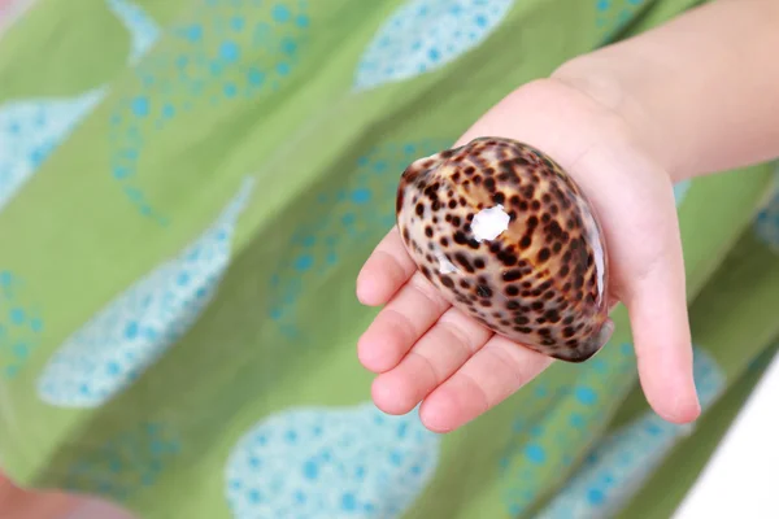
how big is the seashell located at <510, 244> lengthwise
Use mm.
70

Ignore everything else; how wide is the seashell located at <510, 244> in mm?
46

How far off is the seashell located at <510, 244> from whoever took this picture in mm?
274

